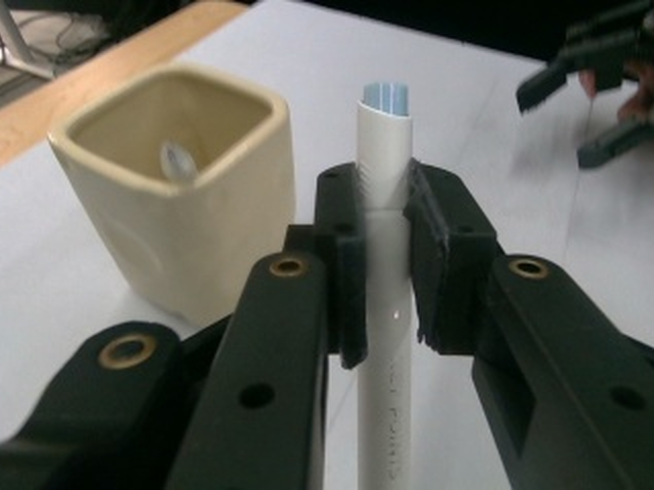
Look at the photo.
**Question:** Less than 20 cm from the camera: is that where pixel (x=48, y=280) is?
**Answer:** no

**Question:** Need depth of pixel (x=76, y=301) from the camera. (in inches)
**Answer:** approximately 10.3 in

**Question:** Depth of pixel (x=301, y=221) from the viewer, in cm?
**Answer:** approximately 30.3 cm

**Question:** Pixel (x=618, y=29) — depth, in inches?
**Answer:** approximately 11.9 in

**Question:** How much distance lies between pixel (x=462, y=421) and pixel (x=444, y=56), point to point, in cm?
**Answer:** approximately 38.9 cm

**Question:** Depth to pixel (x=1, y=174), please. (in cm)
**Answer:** approximately 32.8 cm

